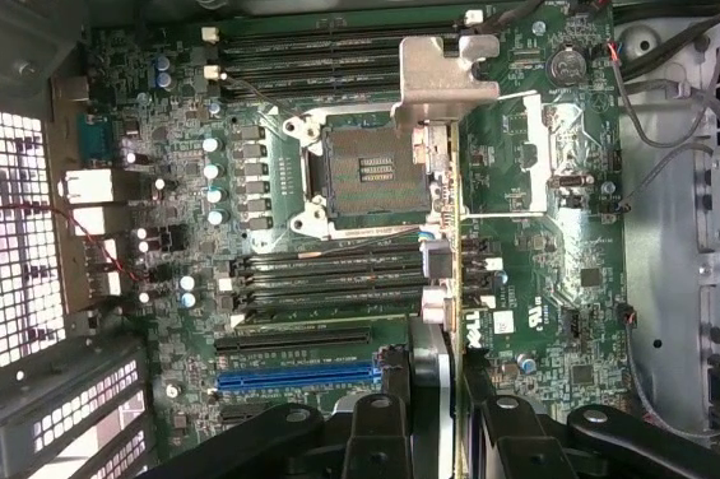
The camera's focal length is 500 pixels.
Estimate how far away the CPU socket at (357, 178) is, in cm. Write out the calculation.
Actual span ≈ 7.5 cm
Edges: (352, 105), (361, 236)
Apparent span = √((361 − 352)² + (236 − 105)²) = 131 px
Distance from the camera = focal length × actual span / apparent span = 500 × 7.5 / 131 = 28.6 cm
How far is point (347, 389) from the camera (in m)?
0.29
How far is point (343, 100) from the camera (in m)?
0.29
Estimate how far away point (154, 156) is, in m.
0.29
